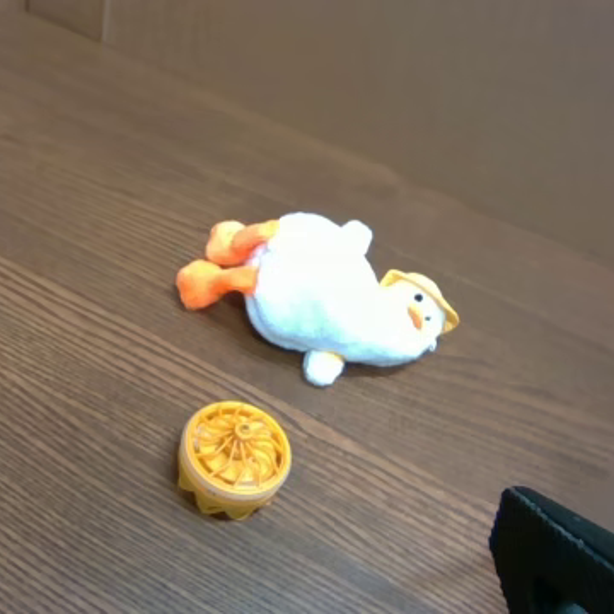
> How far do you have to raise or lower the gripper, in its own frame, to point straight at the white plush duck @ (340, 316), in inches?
2.7 inches down
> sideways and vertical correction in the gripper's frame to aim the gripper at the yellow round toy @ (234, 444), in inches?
0.2 inches to the right and 3.7 inches down
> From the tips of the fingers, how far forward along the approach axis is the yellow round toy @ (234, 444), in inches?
about 5.0 inches
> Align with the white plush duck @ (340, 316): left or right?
right
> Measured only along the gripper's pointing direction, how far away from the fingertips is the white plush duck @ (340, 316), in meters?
about 0.206 meters
